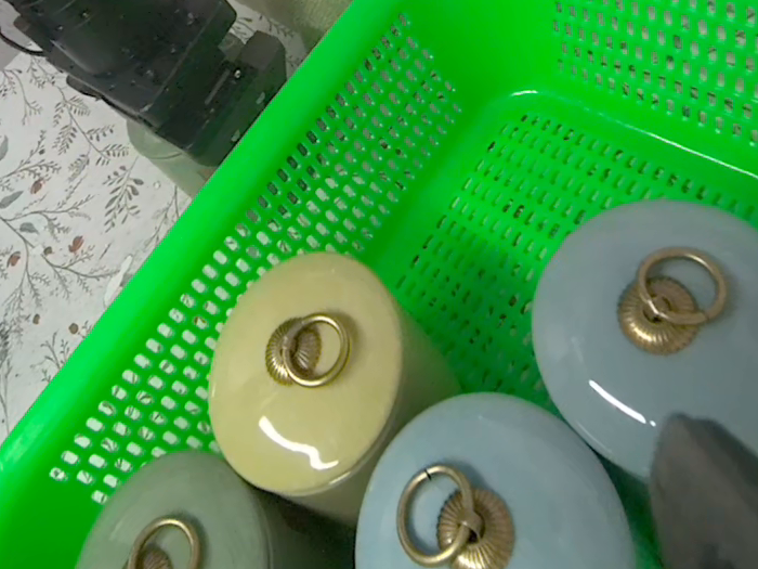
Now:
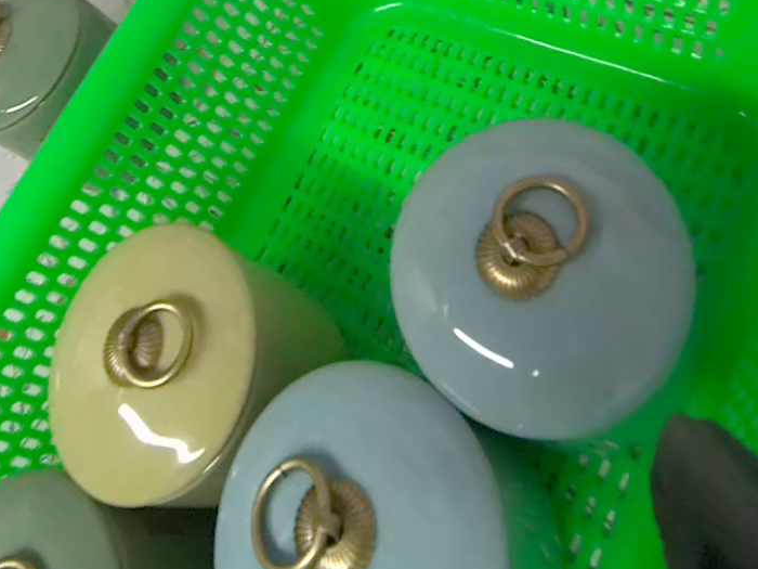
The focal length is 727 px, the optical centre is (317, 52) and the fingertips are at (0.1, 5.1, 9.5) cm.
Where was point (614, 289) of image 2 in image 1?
[747, 363]
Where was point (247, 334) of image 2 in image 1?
[394, 356]
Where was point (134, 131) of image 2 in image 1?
[293, 171]
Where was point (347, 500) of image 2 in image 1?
[487, 507]
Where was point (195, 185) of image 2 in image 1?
[336, 230]
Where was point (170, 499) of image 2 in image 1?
[305, 495]
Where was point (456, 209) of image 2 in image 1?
[599, 269]
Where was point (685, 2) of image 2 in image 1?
out of view
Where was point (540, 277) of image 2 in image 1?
[679, 336]
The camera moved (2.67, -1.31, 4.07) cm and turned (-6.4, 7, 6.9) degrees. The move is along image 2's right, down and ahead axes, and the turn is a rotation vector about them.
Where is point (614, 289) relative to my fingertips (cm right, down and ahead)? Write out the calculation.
Match in image 1: (747, 363)
Lens distortion: small, but non-square pixels can throw off triangulation
Depth by eye ≈ 18.1 cm
Right of the camera ≈ 7.4 cm
Down from the camera ≈ 5.5 cm
From the fingertips = (right, down, depth) - fingertips = (7.4, 5.5, 18.1) - (0.1, 5.1, 9.5) = (7.3, 0.4, 8.6) cm
Between the fingers? no
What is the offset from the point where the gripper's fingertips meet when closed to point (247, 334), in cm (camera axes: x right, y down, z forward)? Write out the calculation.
Match in image 1: (394, 356)
Lens distortion: small
With the camera's turn undone = (394, 356) rotated by (6.4, -7, -6.9) degrees = (333, 257)
Disparity in x = 333 - 247 = 86 px
Pixels from centre = 333 - 317 = 16 px
Depth = (focal length × move right - pixels from centre × move ahead) / disparity = (727 × 2.67 - 16 × 4.07) / 86 = (1941.09 - 65.12) / 86 = 1875.97 / 86 = 21.8 cm
Right of the camera ≈ -2.1 cm
Down from the camera ≈ 7.9 cm
From the fingertips = (right, down, depth) - fingertips = (-2.1, 7.9, 21.8) - (0.1, 5.1, 9.5) = (-2.2, 2.8, 12.3) cm
Between the fingers? no
